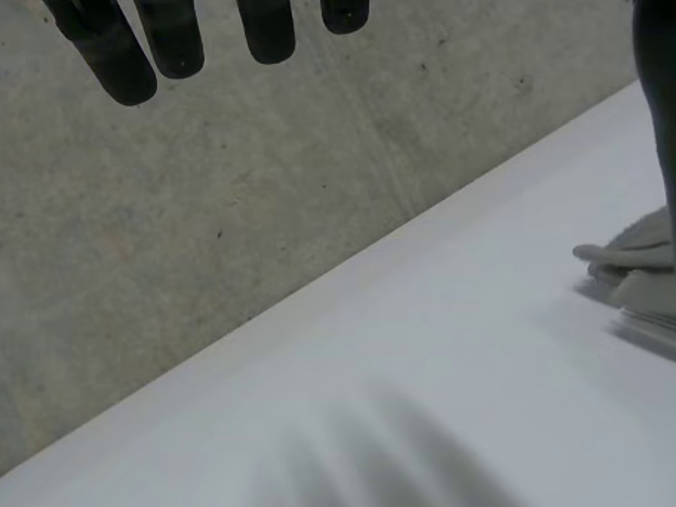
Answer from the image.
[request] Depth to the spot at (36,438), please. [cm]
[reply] 61.8 centimeters
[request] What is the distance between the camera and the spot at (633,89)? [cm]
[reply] 72.8 centimeters
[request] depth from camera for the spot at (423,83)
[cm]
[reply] 69.9 centimeters
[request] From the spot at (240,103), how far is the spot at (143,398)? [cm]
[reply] 33.4 centimeters
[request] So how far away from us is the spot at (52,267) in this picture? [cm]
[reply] 61.9 centimeters
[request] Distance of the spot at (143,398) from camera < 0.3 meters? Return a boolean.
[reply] false
